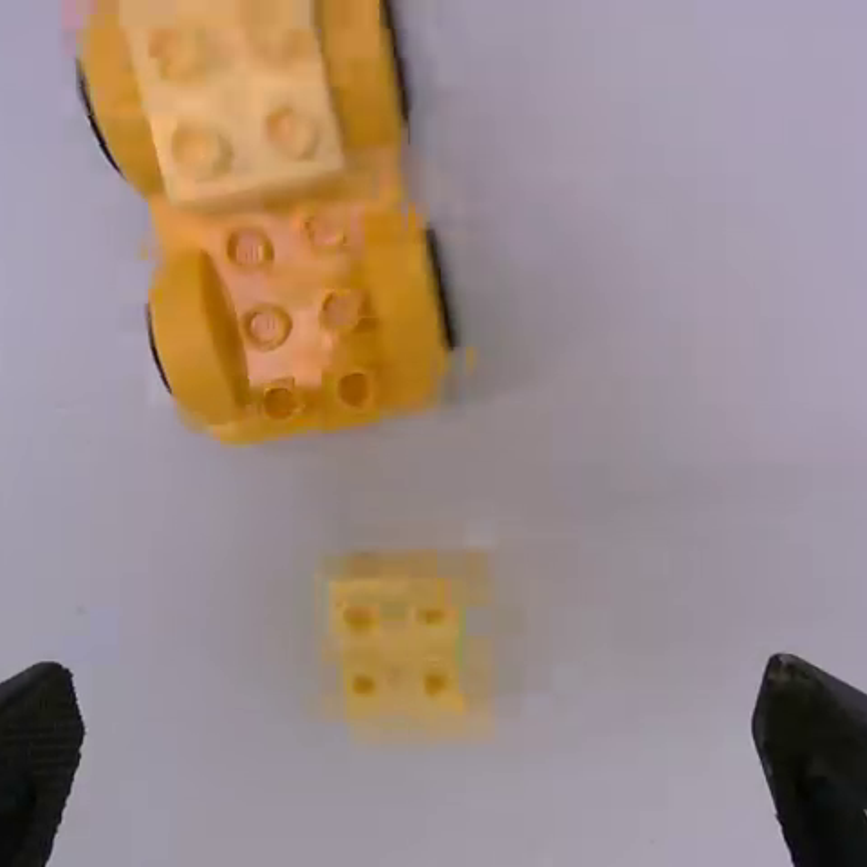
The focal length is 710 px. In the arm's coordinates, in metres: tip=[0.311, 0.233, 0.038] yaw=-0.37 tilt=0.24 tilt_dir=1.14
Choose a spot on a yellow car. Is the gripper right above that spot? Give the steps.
Yellow car: pixel (250, 116)
Where the gripper would land: (411, 521)
Offset right in the image ≈ -0.025 m
Offset up in the image ≈ 0.083 m
Image right, in the arm's axes = (cos(yaw), sin(yaw)) = (cos(-0.37), sin(-0.37)) = (0.932, -0.362)
Image up, in the arm's axes = (-sin(yaw), cos(yaw)) = (0.362, 0.932)
Move = offset right * image right + offset up * image up = -0.025 * (0.932, -0.362) + 0.083 * (0.362, 0.932) = (0.007, 0.086) m
New position = tip + move = (0.311, 0.233) + (0.007, 0.086) = (0.318, 0.319) m
Distance to move = sqrt(0.007^2 + 0.086^2) = 0.086 m
Lined up (within 0.02 m)? 0.086 >= 0.02, so no
